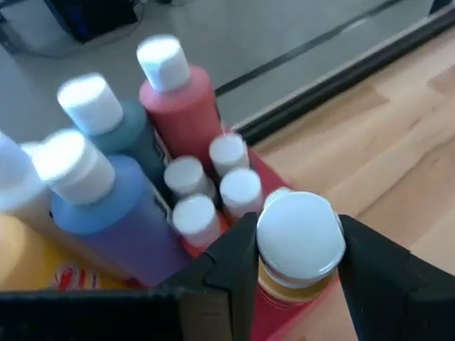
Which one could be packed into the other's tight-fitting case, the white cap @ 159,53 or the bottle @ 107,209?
The white cap

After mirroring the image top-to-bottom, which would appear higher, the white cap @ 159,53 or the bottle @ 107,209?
The bottle

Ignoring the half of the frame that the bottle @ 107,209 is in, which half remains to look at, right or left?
Right

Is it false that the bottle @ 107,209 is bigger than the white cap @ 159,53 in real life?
No

